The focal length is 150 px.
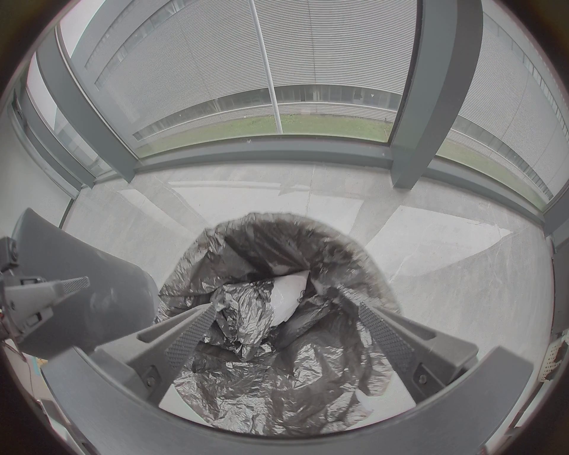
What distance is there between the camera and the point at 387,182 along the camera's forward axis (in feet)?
1.270

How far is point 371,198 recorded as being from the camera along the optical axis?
1.243 feet

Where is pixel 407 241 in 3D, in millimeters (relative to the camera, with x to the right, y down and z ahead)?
(317, 36, 327)

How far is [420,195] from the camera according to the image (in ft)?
1.150

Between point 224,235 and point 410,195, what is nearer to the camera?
point 224,235

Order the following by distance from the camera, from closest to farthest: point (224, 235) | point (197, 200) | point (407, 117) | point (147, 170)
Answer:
point (224, 235) < point (407, 117) < point (197, 200) < point (147, 170)

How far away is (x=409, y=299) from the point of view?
0.285 m

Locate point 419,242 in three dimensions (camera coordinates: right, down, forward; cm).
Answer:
(36.1, 3.9, 32.3)

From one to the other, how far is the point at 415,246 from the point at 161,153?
1162mm

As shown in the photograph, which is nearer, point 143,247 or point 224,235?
point 224,235

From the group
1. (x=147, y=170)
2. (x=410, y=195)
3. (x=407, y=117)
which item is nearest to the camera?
(x=407, y=117)

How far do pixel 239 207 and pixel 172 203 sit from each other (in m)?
0.312

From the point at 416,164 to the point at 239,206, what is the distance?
0.482m

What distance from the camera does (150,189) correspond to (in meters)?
0.601

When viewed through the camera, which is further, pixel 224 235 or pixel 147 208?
pixel 147 208

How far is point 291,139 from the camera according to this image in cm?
51.0

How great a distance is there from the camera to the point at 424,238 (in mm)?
323

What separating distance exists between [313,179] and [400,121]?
0.297 m

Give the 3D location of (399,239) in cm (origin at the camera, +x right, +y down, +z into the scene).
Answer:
(29.3, 3.1, 33.0)

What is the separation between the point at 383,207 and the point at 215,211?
1.615 feet

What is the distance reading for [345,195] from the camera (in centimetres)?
39.7

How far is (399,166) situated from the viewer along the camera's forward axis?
0.327 metres

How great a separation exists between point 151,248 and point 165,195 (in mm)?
242
